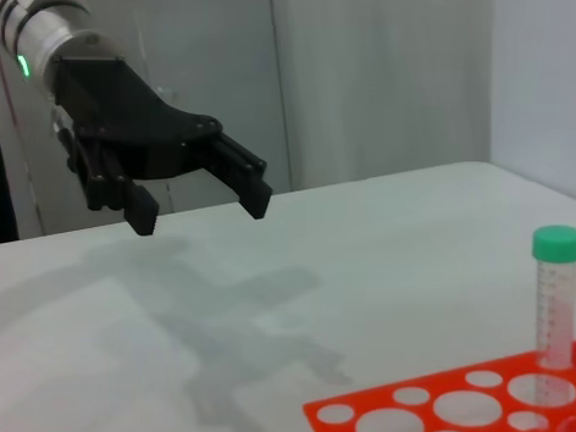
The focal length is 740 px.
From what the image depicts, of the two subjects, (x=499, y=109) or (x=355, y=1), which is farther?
(x=355, y=1)

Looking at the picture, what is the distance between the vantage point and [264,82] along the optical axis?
2239 millimetres

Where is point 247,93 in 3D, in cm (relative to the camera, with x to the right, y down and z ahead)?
(-12.3, -36.9, 224.1)

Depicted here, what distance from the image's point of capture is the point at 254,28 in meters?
2.185

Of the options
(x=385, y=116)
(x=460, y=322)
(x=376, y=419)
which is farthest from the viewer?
(x=385, y=116)

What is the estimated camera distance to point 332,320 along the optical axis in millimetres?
555

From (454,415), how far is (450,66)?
88.1 centimetres

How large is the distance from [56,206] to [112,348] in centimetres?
163.2

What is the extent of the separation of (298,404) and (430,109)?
3.054 ft

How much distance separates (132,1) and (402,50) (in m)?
1.028

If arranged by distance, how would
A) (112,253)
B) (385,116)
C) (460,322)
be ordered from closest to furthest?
(460,322)
(112,253)
(385,116)

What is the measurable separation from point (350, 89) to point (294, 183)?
698mm

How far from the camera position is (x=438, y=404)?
43.5 centimetres

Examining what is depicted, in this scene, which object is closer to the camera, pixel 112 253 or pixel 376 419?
pixel 376 419

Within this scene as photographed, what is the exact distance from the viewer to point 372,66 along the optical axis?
1.509 metres

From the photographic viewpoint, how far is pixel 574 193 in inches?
30.59

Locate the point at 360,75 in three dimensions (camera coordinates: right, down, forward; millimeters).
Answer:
(155, -300, 1583)

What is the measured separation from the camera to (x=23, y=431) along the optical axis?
44.9 cm

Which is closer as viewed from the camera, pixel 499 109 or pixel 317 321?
pixel 317 321

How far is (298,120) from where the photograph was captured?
2124 mm

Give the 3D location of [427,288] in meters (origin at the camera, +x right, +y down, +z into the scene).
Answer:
(0.113, 0.059, 0.596)

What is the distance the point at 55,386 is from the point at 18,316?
0.422 feet

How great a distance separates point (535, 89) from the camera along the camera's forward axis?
81.9cm
